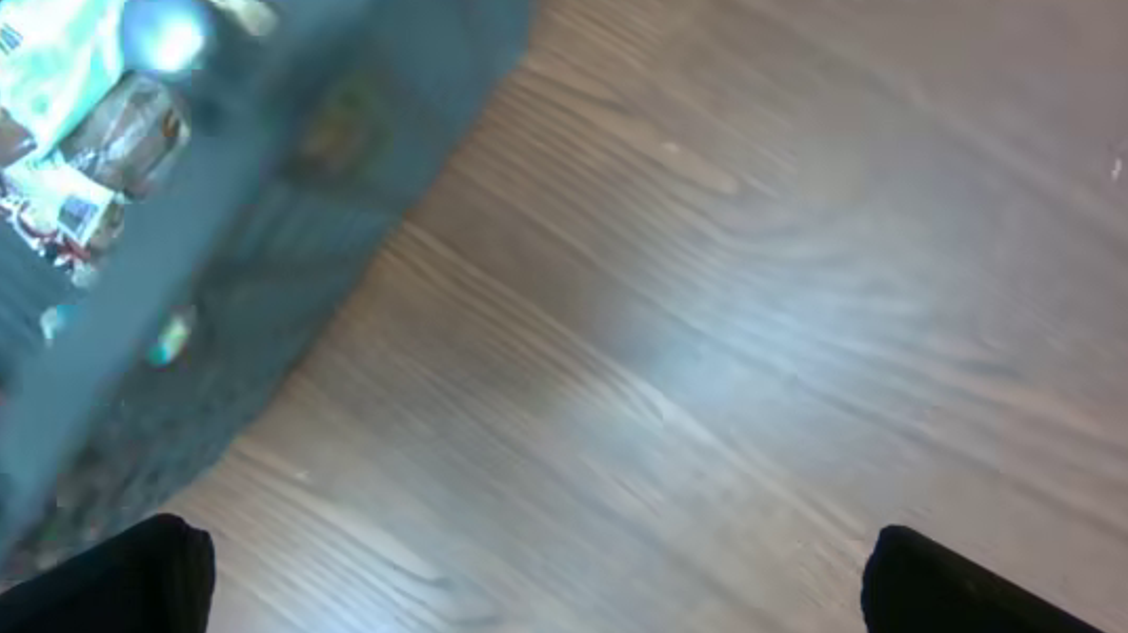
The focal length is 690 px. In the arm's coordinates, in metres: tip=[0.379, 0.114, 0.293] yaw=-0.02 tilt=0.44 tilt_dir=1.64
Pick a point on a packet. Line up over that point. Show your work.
Packet: pixel (55, 62)
Going straight down, the gripper lands at: (549, 361)
Error right in the picture ≈ -0.234 m
Error up in the picture ≈ 0.145 m
Picture right, in the arm's axes = (cos(yaw), sin(yaw)) = (cos(-0.02), sin(-0.02)) = (1.000, -0.020)
Picture up, in the arm's axes = (-sin(yaw), cos(yaw)) = (0.020, 1.000)
Move = error right × picture right + error up × picture up = -0.234 × (1.000, -0.020) + 0.145 × (0.020, 1.000) = (-0.231, 0.150) m
New position = tip + move = (0.379, 0.114) + (-0.231, 0.150) = (0.148, 0.264) m
Length of the move = √((-0.231)² + 0.150²) = 0.275 m
Lined up to begin with (within 0.02 m)? 0.275 ≥ 0.02, so no
